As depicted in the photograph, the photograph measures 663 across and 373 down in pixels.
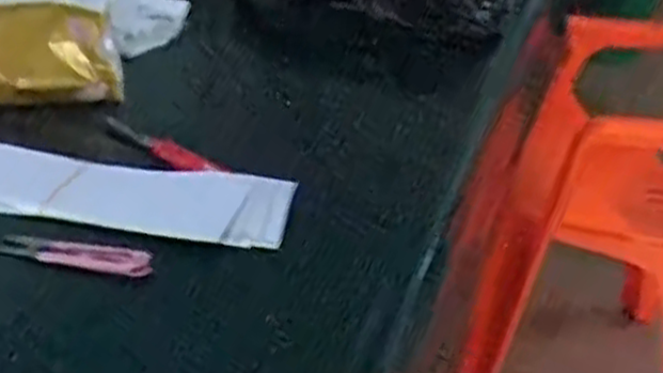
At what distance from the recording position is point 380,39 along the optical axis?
3.093 ft

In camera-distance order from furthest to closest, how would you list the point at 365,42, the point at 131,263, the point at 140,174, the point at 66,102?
1. the point at 365,42
2. the point at 66,102
3. the point at 140,174
4. the point at 131,263

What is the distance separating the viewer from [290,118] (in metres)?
1.20

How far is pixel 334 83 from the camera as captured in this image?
1.06 meters

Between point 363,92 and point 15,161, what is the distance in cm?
57.1

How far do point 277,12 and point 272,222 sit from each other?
1.819ft

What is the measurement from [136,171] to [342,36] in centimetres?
45.0

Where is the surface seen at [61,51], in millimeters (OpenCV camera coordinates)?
(-228, -114, 687)

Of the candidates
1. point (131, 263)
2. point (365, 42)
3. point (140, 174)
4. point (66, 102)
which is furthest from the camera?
point (365, 42)

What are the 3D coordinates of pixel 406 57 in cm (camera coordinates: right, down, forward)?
(9.0, -15.6, 100.3)

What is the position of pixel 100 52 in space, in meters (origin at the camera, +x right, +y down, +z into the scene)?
(-0.195, -0.113, 0.690)

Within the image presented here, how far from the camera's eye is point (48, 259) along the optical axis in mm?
504

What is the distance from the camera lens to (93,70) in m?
0.68

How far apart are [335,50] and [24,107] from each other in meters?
0.44

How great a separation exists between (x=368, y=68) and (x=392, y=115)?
0.13m

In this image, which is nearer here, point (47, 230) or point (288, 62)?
point (47, 230)

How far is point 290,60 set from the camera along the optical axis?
1094mm

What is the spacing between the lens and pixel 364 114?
114.1 cm

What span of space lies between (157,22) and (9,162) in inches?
12.09

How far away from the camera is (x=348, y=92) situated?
1109 millimetres

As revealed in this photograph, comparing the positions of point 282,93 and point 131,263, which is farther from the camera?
point 282,93

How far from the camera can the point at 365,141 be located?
1222 mm

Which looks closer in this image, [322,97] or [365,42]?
[365,42]
